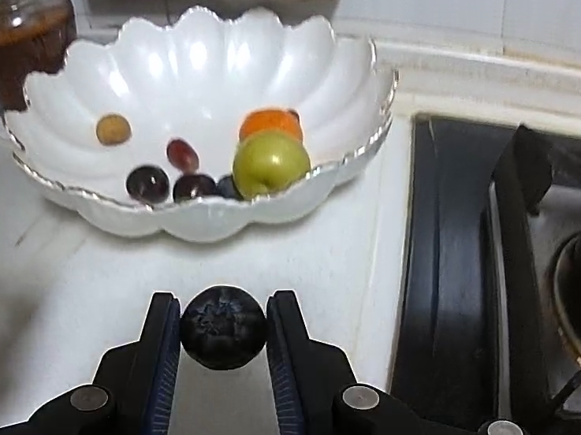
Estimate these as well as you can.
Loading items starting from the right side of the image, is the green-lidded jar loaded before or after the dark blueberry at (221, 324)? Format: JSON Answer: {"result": "after"}
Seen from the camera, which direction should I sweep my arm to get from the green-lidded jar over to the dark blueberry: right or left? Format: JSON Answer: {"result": "right"}
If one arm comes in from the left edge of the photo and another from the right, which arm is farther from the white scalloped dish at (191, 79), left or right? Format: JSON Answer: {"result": "right"}
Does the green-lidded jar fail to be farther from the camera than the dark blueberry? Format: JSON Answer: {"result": "no"}
